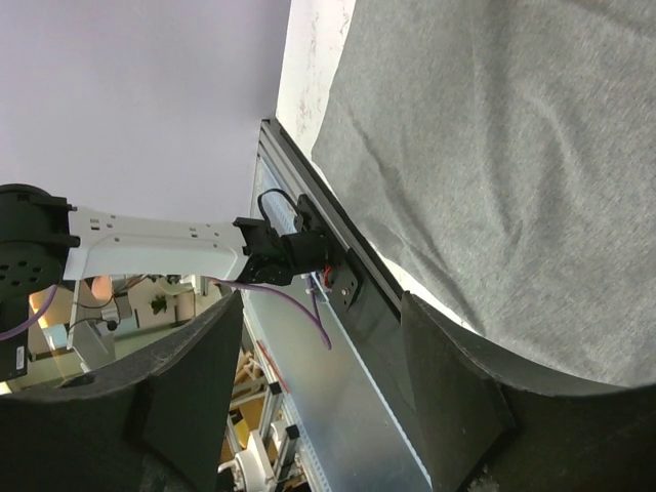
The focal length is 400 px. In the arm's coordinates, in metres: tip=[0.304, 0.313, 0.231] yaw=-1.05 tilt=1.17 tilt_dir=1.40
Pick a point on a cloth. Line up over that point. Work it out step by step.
Cloth: pixel (486, 148)
Where the gripper would land: (622, 237)
Offset right in the picture ≈ -0.106 m
Offset up in the picture ≈ 0.056 m
Picture right, in the arm's axes = (cos(yaw), sin(yaw)) = (cos(-1.05), sin(-1.05)) = (0.498, -0.867)
Picture up, in the arm's axes = (-sin(yaw), cos(yaw)) = (0.867, 0.498)
Move = offset right · picture right + offset up · picture up = -0.106 · (0.498, -0.867) + 0.056 · (0.867, 0.498) = (-0.004, 0.120) m
New position = tip + move = (0.304, 0.313) + (-0.004, 0.120) = (0.300, 0.433) m
Distance to move = √((-0.004)² + 0.120²) = 0.120 m
Lined up to begin with (within 0.02 m)? 0.120 ≥ 0.02, so no
